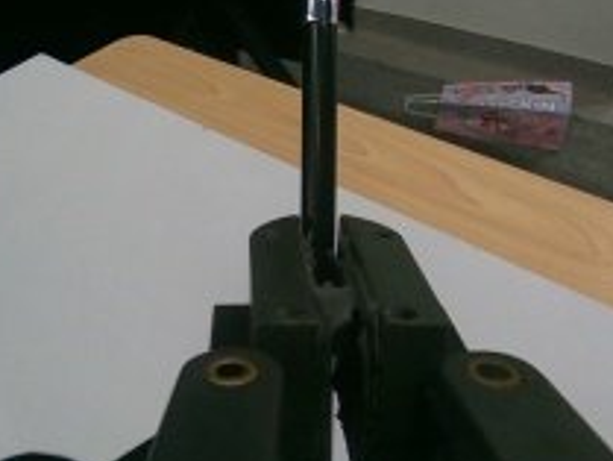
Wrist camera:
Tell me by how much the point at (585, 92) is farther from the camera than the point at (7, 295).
1.290 metres.
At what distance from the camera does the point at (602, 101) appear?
1.587 metres.
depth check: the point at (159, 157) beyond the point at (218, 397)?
Yep.
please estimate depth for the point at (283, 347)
0.079 metres.
